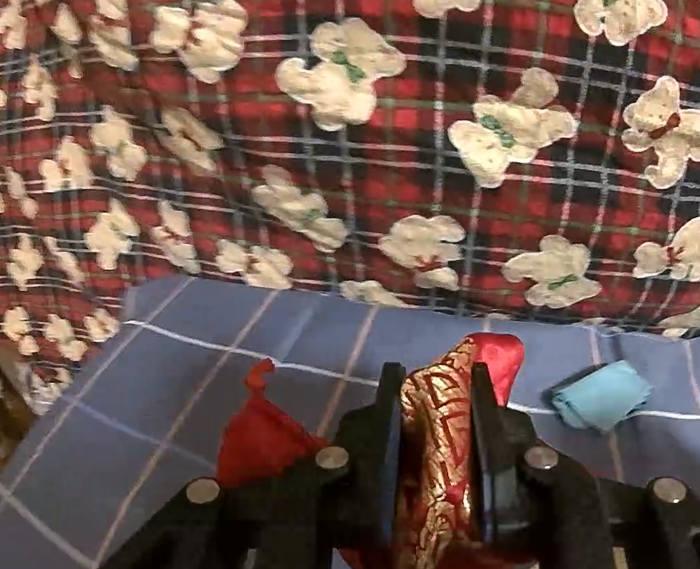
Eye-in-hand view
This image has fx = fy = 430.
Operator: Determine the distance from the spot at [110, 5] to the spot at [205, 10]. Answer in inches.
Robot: 3.7in
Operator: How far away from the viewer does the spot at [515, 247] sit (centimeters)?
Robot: 27.6cm
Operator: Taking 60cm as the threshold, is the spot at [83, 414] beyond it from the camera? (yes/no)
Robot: no
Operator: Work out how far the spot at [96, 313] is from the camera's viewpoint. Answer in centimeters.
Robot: 46.9cm
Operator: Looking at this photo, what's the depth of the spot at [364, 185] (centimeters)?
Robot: 27.7cm
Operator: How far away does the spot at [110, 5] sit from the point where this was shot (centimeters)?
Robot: 23.1cm
